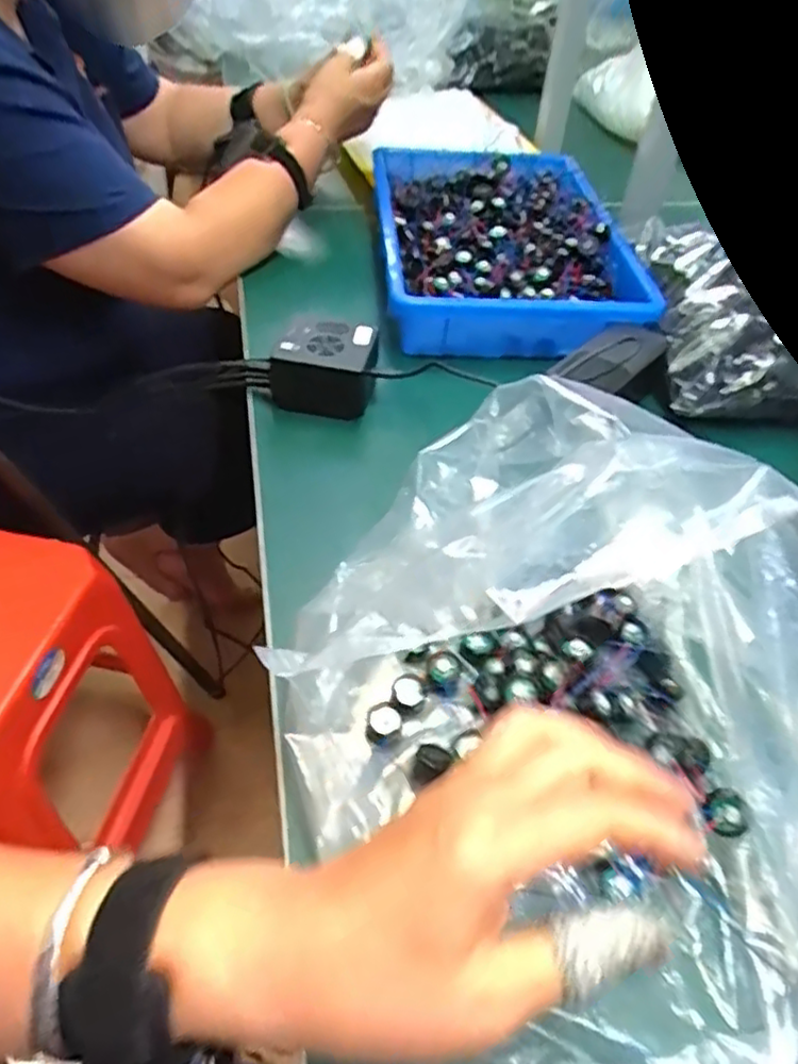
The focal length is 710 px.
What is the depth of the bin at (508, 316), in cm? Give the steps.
Edges: (383, 290), (660, 290)
Real span ~ 29.8 cm
Span in the image = 660 - 383 = 277 px
Depth = focal length * real span / span in the image = 710 * 29.8 / 277 = 76.4 cm
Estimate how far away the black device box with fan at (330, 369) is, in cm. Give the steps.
Edges: (269, 364), (376, 364)
Real span ~ 9.1 cm
Span in the image = 376 - 269 = 107 px
Depth = focal length * real span / span in the image = 710 * 9.1 / 107 = 60.4 cm
